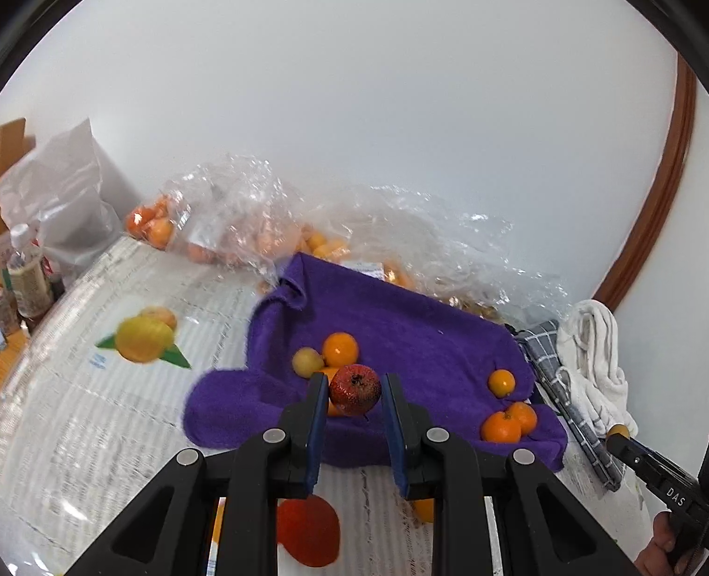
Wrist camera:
Of point (x=417, y=173) and point (x=244, y=374), the shallower in depth is point (x=244, y=374).
Of point (x=524, y=443) and point (x=583, y=331), the shallower in depth is point (x=524, y=443).
Of point (x=119, y=203) and point (x=399, y=460), the shallower in depth is point (x=399, y=460).
